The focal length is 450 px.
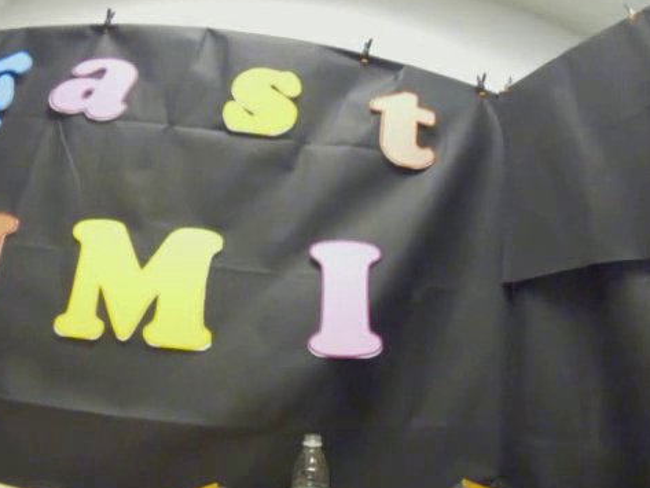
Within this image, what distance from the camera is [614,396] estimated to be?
0.679 meters

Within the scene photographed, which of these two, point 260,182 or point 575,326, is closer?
point 575,326

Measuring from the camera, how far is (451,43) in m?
1.458

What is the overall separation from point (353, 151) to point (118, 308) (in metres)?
0.737

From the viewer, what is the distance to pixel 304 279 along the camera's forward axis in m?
1.009

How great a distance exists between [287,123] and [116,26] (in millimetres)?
715

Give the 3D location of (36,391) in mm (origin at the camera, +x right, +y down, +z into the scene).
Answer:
(-650, 332, 764)

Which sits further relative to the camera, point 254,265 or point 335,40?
point 335,40

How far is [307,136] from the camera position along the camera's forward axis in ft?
3.814

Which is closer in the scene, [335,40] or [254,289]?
[254,289]

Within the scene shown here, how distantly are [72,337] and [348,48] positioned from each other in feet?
4.076

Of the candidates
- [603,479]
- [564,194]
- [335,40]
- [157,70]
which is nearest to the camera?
[603,479]

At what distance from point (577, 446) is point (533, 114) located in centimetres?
100.7

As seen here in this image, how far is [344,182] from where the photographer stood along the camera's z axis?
111.6 cm

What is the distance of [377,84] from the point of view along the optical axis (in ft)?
4.206

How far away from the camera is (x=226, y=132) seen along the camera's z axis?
1110mm

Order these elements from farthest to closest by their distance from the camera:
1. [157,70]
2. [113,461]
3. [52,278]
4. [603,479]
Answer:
[157,70]
[52,278]
[113,461]
[603,479]

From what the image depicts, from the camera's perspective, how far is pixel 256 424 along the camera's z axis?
0.862m

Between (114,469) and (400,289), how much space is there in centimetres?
81.8

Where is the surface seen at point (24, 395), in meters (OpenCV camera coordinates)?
(-0.680, 0.340, 0.749)

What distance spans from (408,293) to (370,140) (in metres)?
0.491

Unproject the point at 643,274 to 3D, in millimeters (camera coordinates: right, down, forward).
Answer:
(624, 36, 695)

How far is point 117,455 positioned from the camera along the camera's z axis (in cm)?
76.6
